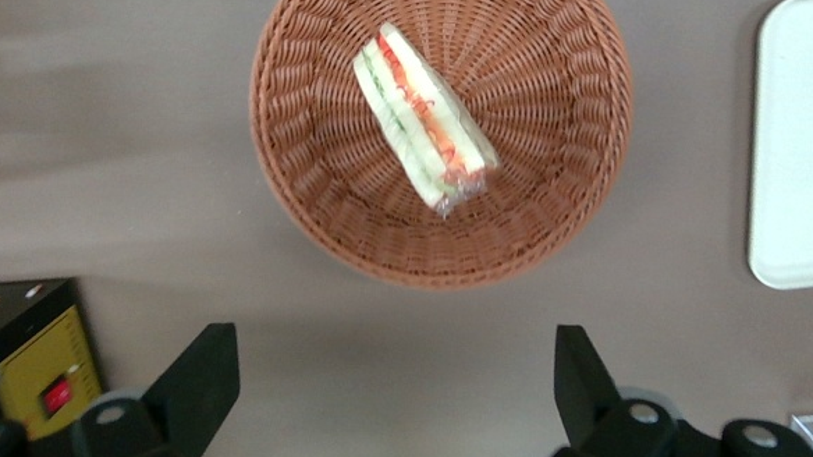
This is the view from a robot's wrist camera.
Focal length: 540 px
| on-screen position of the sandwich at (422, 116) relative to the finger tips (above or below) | Above. |
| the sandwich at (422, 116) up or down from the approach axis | Up. |
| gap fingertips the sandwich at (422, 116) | 0.225 meters. |
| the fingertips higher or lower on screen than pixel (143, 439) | Higher. |
